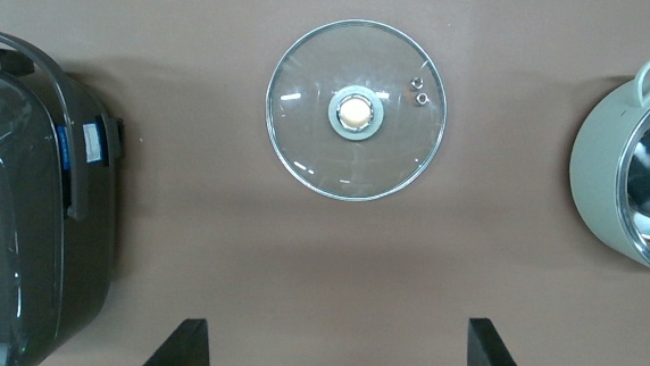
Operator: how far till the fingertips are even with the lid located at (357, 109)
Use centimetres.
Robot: Approximately 39.0 centimetres
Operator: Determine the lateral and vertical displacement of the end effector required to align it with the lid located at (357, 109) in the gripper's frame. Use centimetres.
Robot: Left by 0.2 centimetres and up by 9.3 centimetres
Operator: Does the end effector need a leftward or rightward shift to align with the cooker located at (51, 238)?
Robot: Left
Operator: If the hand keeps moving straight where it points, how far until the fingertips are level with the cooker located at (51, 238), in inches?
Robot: Approximately 11.0 inches
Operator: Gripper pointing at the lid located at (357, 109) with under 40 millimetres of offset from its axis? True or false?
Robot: False
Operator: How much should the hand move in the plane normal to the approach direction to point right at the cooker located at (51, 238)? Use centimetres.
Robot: Left by 31.4 centimetres and down by 4.1 centimetres
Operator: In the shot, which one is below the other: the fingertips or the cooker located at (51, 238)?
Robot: The fingertips
